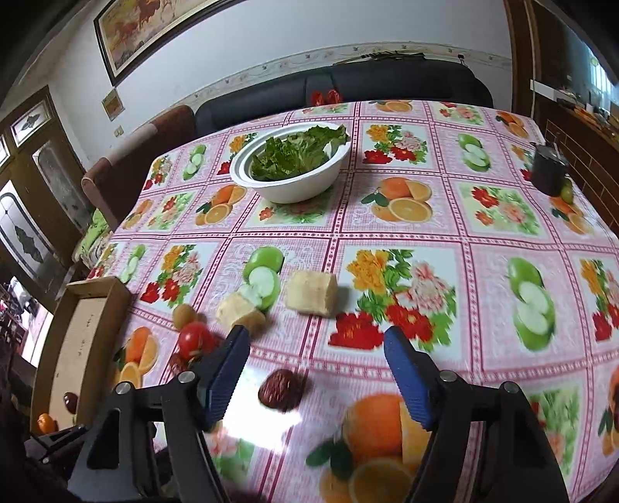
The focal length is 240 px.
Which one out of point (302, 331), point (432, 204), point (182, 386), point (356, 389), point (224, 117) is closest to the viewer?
point (182, 386)

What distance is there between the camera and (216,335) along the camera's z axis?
187mm

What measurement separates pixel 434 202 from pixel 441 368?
6.85 inches

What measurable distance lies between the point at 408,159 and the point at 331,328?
24.7 cm

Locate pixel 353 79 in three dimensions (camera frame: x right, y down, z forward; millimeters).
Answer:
(193, -976, 948)

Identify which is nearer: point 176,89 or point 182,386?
point 182,386

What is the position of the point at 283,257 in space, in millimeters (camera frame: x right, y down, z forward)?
(-30, -8, 223)

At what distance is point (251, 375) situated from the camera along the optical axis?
0.159 metres

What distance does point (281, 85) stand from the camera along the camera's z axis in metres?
1.064

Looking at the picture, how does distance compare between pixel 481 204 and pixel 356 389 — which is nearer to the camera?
pixel 356 389

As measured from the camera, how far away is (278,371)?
0.142 meters

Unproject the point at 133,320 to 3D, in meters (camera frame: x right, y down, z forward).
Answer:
(-0.219, 0.065, 0.218)

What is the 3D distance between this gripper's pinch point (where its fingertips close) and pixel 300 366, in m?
0.046

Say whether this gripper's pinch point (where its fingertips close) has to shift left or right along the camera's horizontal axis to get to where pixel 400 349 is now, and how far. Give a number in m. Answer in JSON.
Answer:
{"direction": "right", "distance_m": 0.036}

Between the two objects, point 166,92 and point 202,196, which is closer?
point 202,196

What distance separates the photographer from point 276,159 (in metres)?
0.253

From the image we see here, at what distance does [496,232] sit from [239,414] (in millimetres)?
273

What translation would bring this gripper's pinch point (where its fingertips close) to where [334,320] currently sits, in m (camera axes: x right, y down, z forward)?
(0.013, 0.004, 0.045)

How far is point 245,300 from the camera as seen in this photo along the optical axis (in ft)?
0.573

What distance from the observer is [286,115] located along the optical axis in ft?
1.207

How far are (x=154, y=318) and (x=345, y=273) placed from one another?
21.0 cm

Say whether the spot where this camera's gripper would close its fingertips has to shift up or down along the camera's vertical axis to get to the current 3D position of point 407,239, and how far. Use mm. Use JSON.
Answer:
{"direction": "up", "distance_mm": 61}

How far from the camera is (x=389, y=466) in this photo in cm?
10.1

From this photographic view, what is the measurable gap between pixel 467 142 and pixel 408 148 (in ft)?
0.334

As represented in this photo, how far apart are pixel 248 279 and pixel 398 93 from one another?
125.4 cm

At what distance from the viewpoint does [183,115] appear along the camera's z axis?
1277 mm

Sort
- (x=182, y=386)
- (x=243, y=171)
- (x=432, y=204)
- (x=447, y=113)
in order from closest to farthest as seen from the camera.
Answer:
(x=182, y=386) → (x=432, y=204) → (x=243, y=171) → (x=447, y=113)
